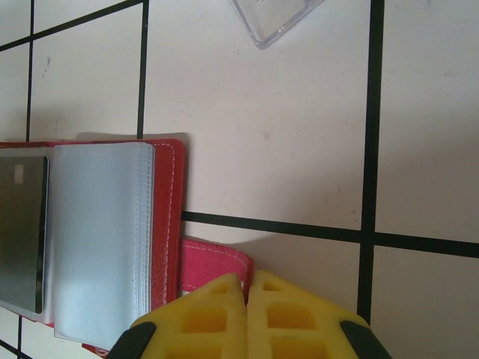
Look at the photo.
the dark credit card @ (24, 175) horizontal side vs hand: left
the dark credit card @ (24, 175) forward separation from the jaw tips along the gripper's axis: 76 millimeters
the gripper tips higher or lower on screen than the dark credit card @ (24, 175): lower
